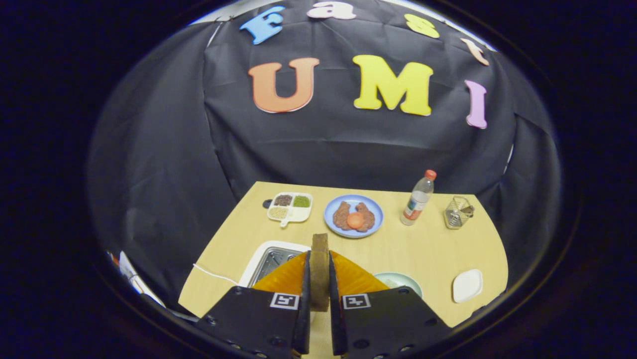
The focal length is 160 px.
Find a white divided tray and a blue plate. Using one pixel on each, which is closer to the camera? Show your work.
White divided tray: pixel (297, 213), depth ≈ 54.7 cm
Blue plate: pixel (352, 198), depth ≈ 61.0 cm
Depths: 54.7 < 61.0
Closer: white divided tray
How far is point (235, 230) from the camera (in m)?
0.481
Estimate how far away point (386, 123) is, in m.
0.626
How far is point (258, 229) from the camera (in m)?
0.494
